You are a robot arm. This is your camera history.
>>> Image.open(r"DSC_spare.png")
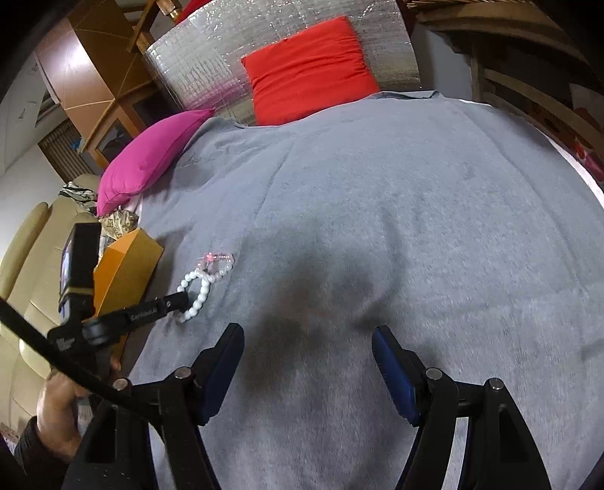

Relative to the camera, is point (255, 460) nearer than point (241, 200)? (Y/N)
Y.
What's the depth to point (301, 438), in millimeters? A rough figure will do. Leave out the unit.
119
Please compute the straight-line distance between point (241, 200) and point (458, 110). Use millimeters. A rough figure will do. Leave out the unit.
403
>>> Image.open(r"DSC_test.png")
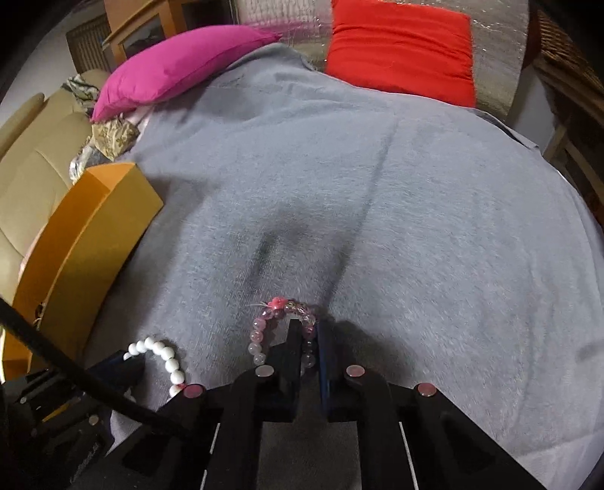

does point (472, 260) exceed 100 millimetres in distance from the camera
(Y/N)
Y.
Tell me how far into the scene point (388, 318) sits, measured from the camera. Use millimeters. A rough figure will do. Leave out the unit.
127
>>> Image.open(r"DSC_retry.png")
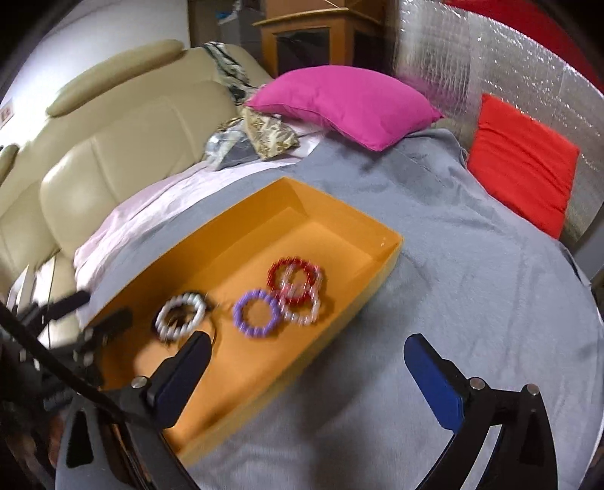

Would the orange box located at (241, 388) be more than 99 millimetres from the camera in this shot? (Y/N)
Y.
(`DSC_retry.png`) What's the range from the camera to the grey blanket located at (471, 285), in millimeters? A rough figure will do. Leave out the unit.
270
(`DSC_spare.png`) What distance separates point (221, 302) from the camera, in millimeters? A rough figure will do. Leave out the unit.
217
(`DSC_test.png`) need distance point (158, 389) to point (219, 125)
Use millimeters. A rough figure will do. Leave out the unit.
377
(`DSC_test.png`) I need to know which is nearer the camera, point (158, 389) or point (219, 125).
point (158, 389)
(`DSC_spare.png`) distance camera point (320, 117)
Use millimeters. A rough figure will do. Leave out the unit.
444
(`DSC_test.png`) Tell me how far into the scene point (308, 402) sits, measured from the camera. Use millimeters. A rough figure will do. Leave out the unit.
108
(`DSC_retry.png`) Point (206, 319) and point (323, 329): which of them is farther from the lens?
point (206, 319)
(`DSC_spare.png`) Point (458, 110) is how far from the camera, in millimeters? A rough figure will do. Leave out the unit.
267
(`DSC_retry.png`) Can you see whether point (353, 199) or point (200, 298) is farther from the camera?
point (353, 199)
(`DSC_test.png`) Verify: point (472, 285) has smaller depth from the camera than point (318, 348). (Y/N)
N.
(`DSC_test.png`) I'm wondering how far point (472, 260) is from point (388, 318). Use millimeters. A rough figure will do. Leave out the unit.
84
